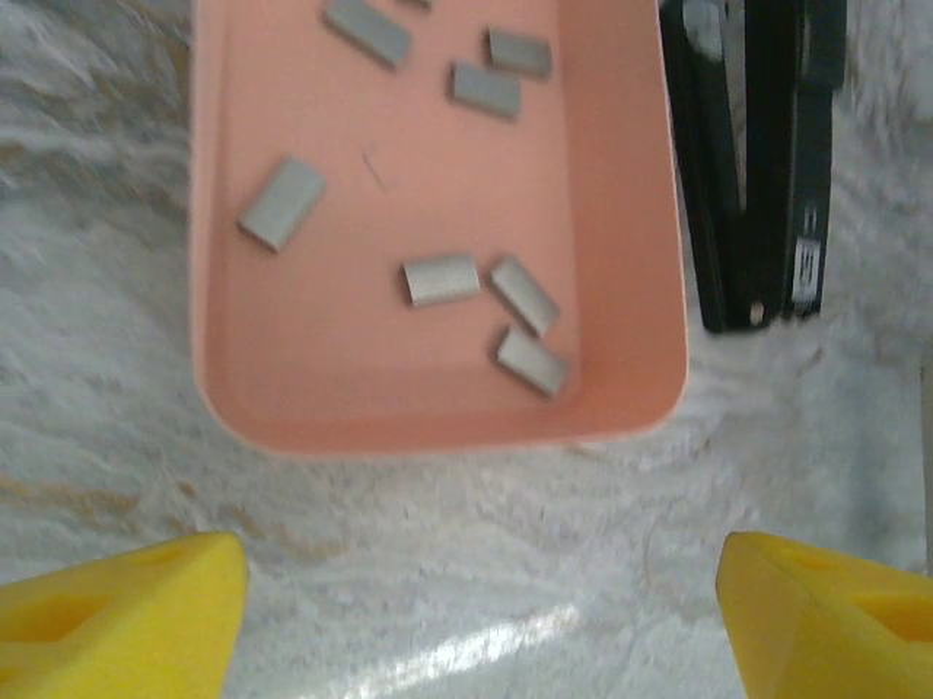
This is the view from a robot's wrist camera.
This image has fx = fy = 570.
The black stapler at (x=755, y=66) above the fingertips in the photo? yes
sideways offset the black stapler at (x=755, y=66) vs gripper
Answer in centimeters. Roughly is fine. right 10 centimeters
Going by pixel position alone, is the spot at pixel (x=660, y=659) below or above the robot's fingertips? below
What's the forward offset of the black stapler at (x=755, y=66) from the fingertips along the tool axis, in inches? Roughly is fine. about 7 inches
